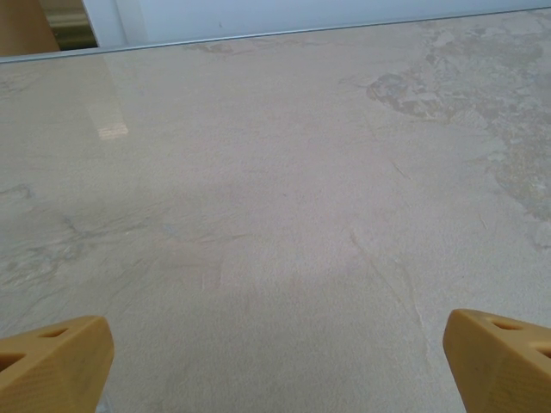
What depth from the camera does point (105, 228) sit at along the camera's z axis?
207mm

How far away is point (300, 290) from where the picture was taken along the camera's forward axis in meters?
0.182

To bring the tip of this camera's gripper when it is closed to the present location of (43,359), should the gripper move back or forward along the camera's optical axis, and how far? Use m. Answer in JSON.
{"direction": "back", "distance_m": 0.025}

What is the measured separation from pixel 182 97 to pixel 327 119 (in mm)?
133

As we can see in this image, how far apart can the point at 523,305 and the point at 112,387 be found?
21.0 cm

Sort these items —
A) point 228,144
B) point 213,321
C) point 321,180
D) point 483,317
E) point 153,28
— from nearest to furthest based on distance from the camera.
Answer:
point 483,317 → point 213,321 → point 321,180 → point 228,144 → point 153,28

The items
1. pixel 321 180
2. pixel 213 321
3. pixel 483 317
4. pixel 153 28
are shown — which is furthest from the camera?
pixel 153 28

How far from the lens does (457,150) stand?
26.2cm

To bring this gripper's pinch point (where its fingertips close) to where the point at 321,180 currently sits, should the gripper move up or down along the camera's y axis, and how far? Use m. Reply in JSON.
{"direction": "up", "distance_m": 0.051}

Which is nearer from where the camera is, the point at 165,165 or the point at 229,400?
the point at 229,400

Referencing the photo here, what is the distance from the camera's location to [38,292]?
178 mm

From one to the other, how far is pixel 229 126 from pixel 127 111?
93 millimetres

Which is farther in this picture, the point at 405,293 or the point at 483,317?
the point at 405,293

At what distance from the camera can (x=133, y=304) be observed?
0.175m

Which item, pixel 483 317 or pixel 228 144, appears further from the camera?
pixel 228 144

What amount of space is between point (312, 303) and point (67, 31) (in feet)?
1.589

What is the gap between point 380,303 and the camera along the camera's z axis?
0.583ft

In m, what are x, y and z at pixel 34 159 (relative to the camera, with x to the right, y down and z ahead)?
(-0.178, -0.033, 0.248)

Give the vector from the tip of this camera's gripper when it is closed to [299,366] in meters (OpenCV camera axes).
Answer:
(0.012, 0.042, 0.062)

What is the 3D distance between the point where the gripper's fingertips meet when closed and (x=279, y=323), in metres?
0.080

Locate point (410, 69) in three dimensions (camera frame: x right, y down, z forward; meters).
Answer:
(0.144, -0.140, 0.347)

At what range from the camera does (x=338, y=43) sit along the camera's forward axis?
0.383 meters

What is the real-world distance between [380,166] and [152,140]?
177 millimetres

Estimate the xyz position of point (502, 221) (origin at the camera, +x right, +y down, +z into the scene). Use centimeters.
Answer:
(14.9, 1.1, 21.5)

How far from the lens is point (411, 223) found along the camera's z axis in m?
0.214

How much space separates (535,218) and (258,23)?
38.5cm

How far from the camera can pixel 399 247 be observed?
201 mm
